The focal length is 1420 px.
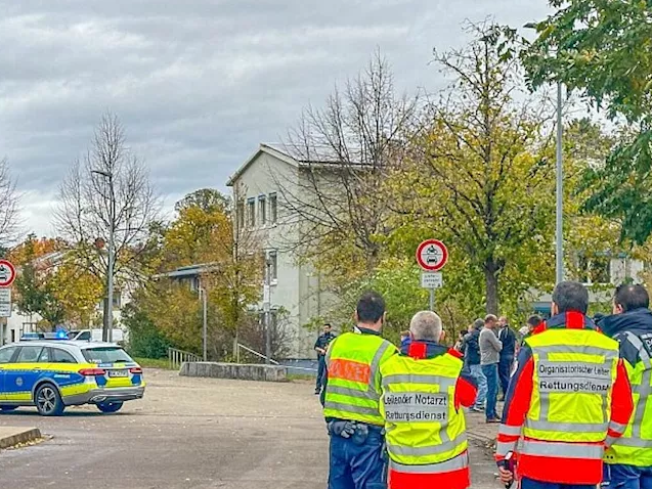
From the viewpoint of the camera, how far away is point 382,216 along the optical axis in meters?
43.2

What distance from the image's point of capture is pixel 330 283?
51.5m

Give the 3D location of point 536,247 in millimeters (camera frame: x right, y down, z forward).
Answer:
(4465, 51, 29808)

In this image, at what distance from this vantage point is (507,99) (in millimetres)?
30436

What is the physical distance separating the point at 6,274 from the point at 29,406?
6559mm

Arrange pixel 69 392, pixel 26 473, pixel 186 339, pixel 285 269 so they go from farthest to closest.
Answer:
1. pixel 285 269
2. pixel 186 339
3. pixel 69 392
4. pixel 26 473

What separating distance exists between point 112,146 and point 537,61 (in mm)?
44902

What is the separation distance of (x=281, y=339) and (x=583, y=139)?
71.1 feet

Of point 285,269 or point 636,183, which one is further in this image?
point 285,269

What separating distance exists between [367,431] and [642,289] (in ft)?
5.97

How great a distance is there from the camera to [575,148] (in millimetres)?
32080

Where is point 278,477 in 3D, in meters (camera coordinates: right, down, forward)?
(-0.49, 2.41, 14.67)

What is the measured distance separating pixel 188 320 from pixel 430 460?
147 ft

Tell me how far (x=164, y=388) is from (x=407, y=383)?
29906 millimetres

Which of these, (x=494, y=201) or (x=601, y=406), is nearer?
(x=601, y=406)

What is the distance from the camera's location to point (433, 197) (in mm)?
28812

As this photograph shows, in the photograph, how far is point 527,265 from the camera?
2964cm

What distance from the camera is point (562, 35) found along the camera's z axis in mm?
16257

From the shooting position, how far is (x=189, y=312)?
2053 inches

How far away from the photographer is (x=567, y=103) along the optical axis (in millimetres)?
28444

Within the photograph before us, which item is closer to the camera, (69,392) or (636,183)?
(636,183)

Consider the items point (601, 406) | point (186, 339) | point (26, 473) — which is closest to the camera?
point (601, 406)

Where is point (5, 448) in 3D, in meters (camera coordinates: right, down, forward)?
(-4.09, 2.62, 18.43)
